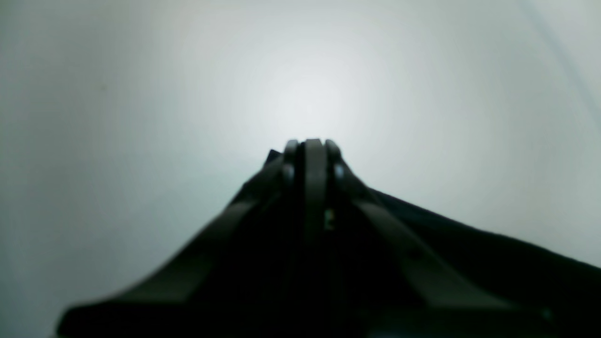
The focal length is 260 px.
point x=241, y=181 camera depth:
148 mm
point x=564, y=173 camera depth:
176 mm
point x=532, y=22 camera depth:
196 mm
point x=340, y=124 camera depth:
161 mm
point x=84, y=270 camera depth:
131 mm
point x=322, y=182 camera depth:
104 mm
